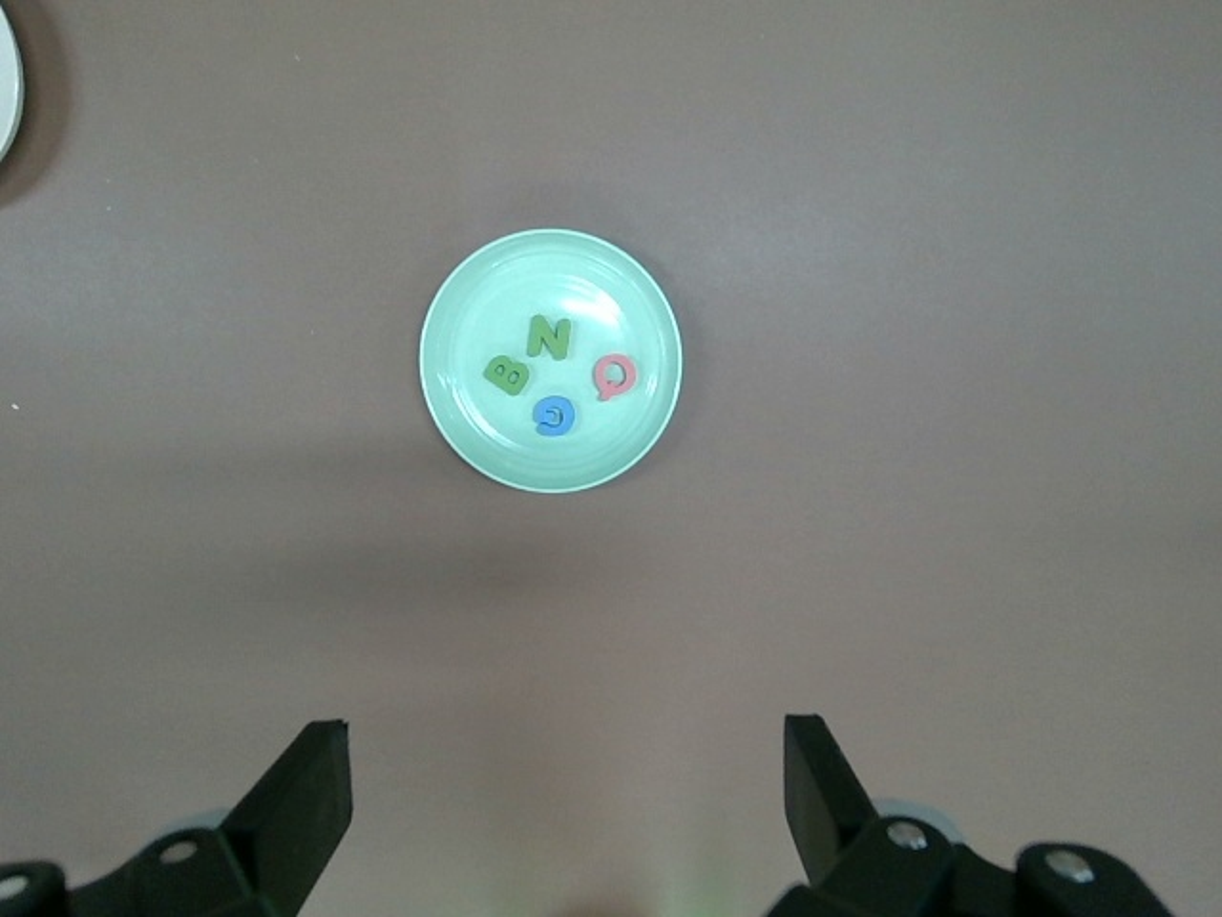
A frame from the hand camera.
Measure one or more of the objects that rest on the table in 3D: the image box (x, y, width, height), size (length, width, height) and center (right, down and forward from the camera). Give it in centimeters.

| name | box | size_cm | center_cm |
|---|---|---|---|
| mint green plate | [420, 229, 262, 264] | [19.3, 19.3, 2.1] | [-4.5, -7.4, 57.2] |

